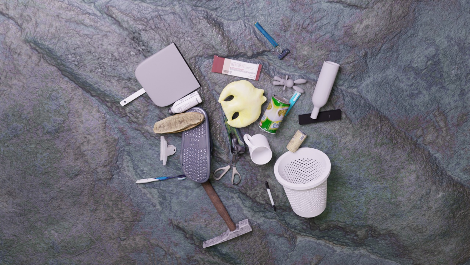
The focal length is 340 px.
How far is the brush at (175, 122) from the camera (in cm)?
112.3
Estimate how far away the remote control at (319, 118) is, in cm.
119.6
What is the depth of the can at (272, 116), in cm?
115.0
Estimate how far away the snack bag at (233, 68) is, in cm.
109.6
